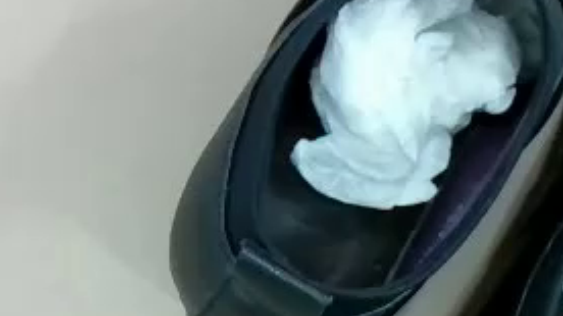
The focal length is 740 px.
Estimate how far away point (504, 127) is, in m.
0.206
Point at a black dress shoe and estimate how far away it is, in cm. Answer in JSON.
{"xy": [290, 274], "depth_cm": 18.0}
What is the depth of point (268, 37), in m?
0.274
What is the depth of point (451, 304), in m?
0.269
